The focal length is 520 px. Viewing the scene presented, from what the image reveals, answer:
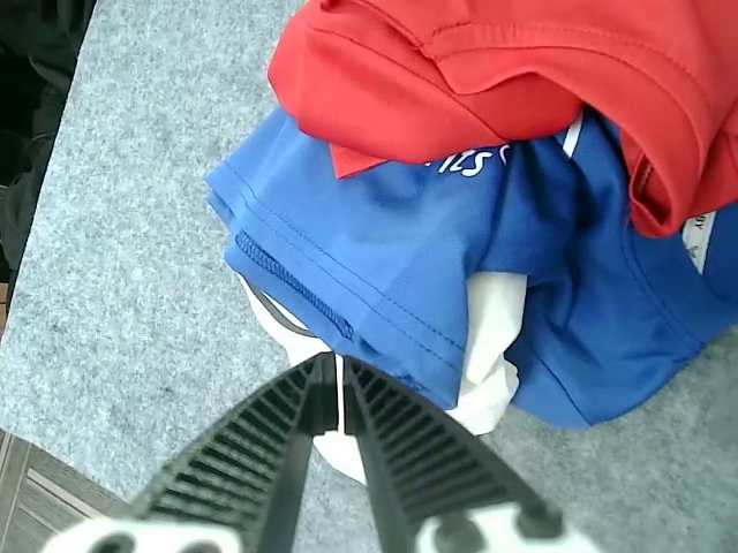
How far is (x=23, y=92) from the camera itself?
0.84 metres

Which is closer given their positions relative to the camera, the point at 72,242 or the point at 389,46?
the point at 389,46

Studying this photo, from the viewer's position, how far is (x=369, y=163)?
9.15 inches

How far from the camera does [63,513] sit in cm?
122.0

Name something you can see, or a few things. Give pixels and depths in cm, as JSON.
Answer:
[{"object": "white shirt", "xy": [496, 334], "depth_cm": 18.6}]

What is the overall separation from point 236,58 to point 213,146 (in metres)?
0.06

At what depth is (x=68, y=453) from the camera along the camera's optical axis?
0.35 meters

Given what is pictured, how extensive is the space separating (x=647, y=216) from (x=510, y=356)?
0.263 ft

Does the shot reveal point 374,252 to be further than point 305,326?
No

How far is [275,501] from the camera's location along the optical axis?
8.3 cm

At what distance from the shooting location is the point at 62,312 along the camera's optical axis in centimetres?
36.5

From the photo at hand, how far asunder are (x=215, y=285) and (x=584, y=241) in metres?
0.21

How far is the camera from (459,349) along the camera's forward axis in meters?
0.18

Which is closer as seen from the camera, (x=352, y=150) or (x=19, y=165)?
(x=352, y=150)

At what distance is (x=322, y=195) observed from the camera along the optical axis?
24.4 centimetres

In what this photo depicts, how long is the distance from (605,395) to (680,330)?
42mm

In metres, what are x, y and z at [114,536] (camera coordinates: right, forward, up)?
(-0.034, 0.071, -0.035)

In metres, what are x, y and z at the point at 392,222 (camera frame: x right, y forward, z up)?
(0.011, 0.214, 0.022)
